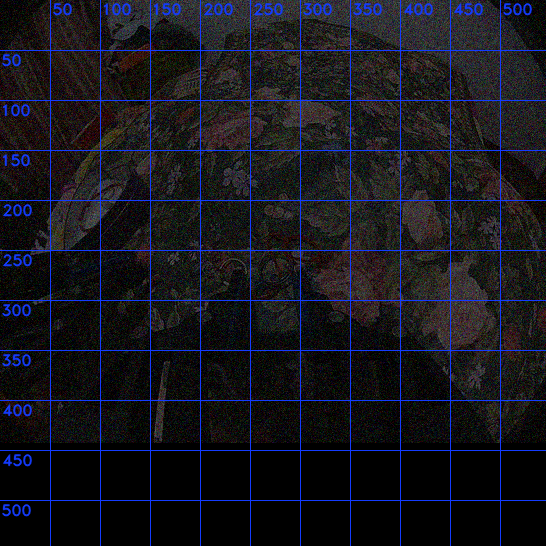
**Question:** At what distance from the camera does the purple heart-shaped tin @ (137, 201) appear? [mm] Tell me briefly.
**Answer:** Roughly 153 millimeters from the viewpoint.

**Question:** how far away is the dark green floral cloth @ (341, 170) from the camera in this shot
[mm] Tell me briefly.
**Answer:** The depth is 133 millimeters.

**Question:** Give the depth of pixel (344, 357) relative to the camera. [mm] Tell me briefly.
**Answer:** The depth is 55 millimeters.

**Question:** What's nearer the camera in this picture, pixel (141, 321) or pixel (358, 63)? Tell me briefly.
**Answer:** It looks like pixel (141, 321) is nearer.

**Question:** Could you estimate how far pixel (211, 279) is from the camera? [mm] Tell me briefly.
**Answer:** 135 millimeters from the camera.

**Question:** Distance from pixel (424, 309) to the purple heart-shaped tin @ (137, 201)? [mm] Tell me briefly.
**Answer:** ~216 millimeters

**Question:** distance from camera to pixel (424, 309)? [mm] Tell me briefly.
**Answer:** Somewhere near 83 millimeters.

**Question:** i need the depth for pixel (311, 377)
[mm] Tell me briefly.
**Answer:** Its depth is about 93 millimeters.

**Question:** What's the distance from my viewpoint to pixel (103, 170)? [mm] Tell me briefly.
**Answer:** 172 millimeters or so.

